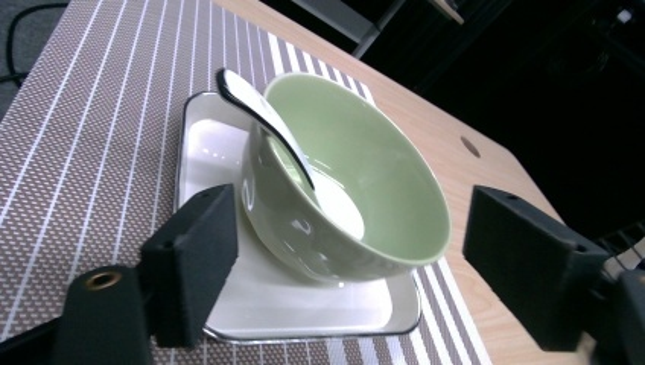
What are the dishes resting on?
A striped woven mat on a wooden table
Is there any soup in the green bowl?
No, there is no soup in the bowl.
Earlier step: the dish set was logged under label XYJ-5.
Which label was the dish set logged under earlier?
XYJ-5
What's the camera's distance to the white spoon seen at (265, 126) (mm)?
Estimated at 124 millimetres.
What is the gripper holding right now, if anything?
It isn't holding anything; its jaws are open.
What is the distance between the camera and the pale green bowl seen at (365, 189) (mm)?
227 millimetres.
